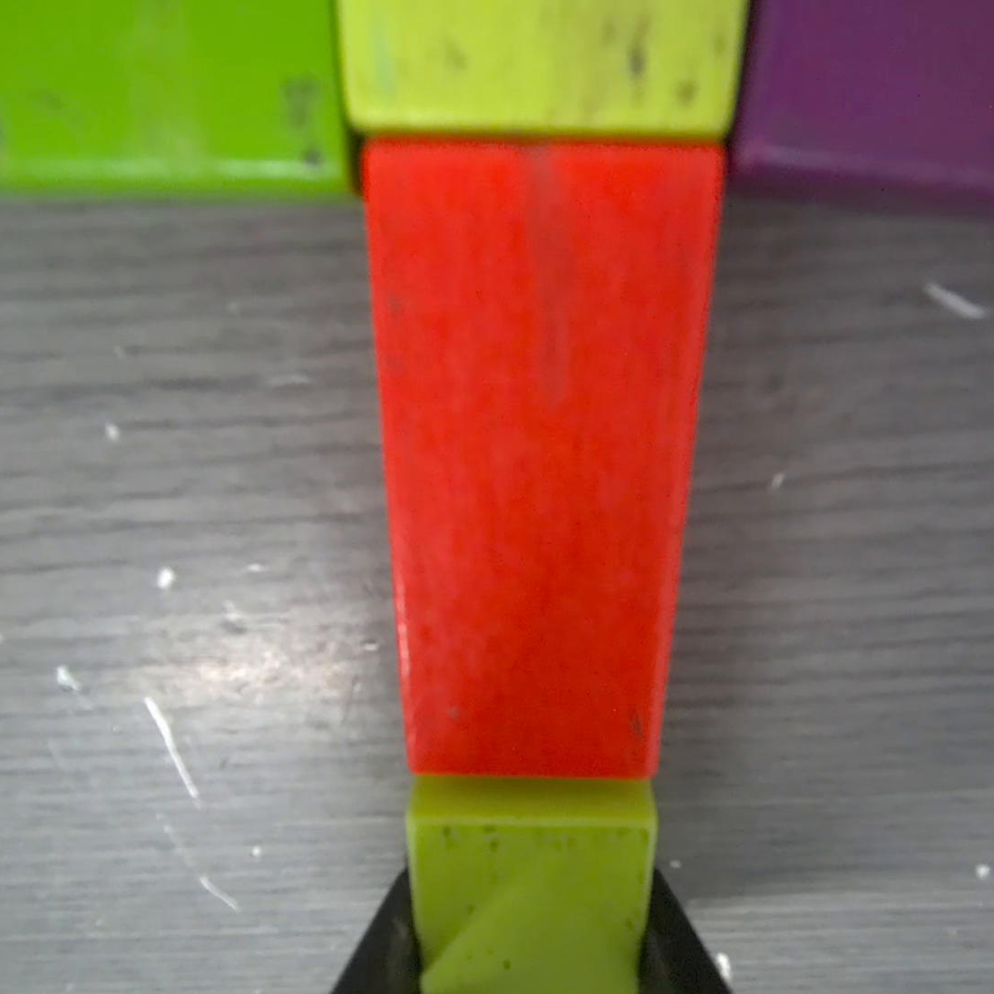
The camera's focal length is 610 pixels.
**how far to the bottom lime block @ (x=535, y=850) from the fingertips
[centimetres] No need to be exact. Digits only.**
3

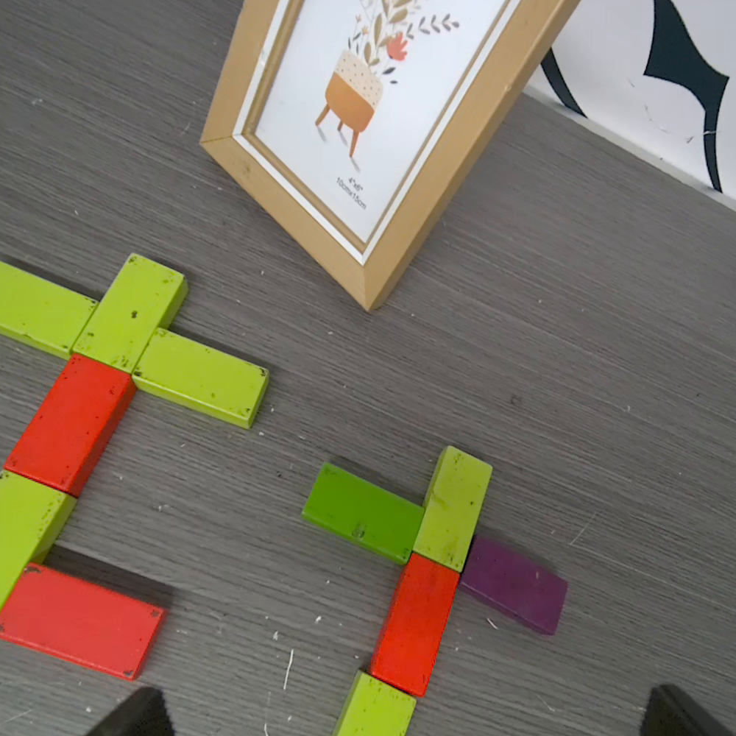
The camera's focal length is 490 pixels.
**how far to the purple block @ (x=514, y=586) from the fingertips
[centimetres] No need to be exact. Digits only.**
18

